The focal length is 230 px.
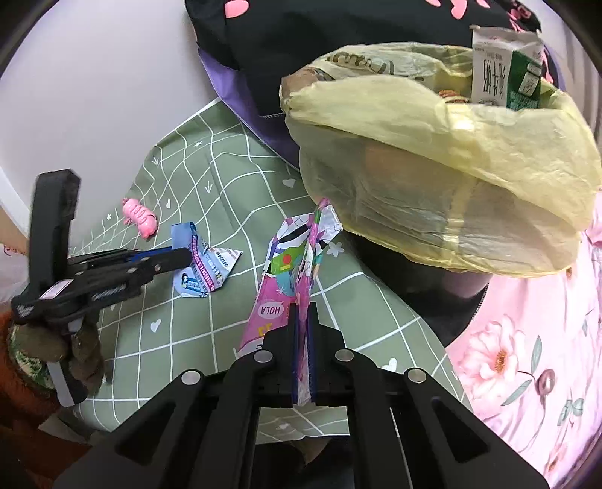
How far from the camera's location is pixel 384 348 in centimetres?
14.0

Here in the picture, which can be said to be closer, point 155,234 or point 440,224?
point 440,224

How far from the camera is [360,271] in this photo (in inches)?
6.65

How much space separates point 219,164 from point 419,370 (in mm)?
267

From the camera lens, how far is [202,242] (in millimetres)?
215

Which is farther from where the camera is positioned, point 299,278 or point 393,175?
point 299,278

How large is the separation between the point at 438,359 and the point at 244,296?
0.599ft

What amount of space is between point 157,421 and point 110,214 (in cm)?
50.6

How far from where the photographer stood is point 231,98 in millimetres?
250

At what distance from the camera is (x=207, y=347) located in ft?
0.544

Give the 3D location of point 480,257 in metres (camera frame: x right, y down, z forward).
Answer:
(0.090, 0.002, 0.091)

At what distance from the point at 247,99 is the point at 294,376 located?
307mm

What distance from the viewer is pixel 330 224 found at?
0.136 m

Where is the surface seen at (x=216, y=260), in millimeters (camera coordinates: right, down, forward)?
(-79, 7, 208)

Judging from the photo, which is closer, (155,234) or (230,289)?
(230,289)

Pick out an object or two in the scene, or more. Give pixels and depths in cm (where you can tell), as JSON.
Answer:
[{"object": "blue wrapper", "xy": [203, 267], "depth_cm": 20.2}, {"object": "yellow bag", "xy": [470, 180], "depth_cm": 7.4}, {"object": "pink wrapper", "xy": [289, 271], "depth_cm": 14.5}, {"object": "carton", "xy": [504, 71]}]

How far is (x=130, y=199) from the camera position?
329 mm

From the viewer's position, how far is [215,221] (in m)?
0.249
